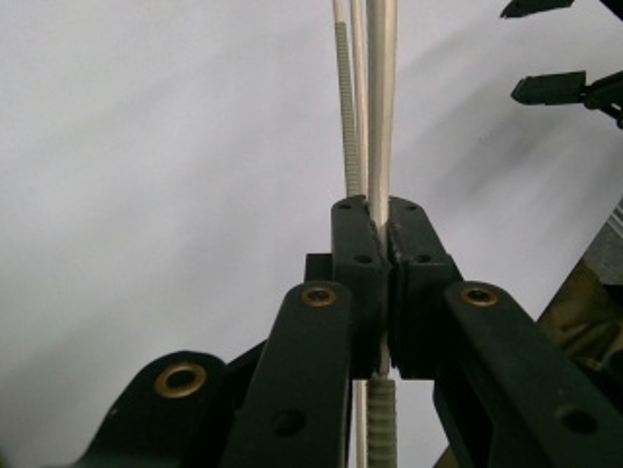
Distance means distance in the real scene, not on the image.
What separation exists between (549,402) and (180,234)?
231 millimetres

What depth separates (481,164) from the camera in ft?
1.072

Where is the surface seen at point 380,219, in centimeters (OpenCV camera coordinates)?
(1.7, -0.4, 10.5)

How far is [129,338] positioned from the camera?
0.752ft

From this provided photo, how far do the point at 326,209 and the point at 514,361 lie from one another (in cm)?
22.8

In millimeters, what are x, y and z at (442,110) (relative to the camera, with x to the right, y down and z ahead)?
(107, -101, 337)

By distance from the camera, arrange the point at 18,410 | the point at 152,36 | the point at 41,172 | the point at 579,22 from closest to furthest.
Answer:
the point at 18,410 → the point at 41,172 → the point at 152,36 → the point at 579,22

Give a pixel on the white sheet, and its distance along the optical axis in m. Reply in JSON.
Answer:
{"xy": [129, 147], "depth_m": 0.266}

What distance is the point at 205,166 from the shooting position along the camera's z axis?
27.3 centimetres

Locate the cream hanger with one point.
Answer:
(380,108)

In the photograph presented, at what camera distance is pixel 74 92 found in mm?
270

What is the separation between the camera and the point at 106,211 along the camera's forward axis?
250mm

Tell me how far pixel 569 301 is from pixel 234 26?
0.358 meters

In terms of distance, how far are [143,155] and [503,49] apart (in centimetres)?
33.0

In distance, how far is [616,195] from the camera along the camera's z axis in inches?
13.86

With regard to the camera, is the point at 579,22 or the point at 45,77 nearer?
the point at 45,77

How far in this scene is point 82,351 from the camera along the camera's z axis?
223 mm

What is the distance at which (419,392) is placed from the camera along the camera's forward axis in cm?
25.3

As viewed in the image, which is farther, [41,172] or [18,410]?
[41,172]
